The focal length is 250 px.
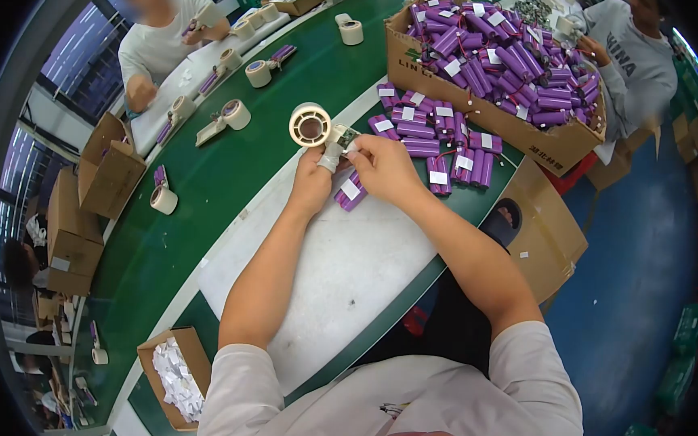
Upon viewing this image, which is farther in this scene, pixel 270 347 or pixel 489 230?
pixel 489 230

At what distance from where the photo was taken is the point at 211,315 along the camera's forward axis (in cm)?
39.6

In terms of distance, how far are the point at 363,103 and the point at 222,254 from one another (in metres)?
0.408

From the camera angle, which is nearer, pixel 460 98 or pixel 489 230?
pixel 460 98

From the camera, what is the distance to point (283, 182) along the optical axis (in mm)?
454

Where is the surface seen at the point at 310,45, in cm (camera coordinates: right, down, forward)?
(-10.7, -48.2, 56.4)

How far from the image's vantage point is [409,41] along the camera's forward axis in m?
0.319

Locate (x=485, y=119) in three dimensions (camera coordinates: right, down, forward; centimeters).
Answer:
(24.7, -17.9, 37.7)

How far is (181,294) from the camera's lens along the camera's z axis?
1.380 feet

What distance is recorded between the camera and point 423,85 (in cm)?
41.0

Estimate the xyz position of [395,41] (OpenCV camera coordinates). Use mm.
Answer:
(78, -298, 336)

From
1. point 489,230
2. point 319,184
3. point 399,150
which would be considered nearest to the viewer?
point 399,150

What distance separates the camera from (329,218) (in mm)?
408

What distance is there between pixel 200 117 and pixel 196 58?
313 millimetres

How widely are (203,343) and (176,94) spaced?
0.703 meters

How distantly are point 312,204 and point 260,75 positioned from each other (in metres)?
0.392

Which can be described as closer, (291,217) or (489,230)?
(291,217)

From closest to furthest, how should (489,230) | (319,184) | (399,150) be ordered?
(399,150)
(319,184)
(489,230)

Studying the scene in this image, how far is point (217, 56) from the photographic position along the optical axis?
60.0 centimetres

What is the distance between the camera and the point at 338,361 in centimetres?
34.8

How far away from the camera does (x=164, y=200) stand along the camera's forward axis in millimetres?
450

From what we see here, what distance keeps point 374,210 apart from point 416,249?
0.091 m

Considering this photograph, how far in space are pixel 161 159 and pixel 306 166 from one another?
522mm
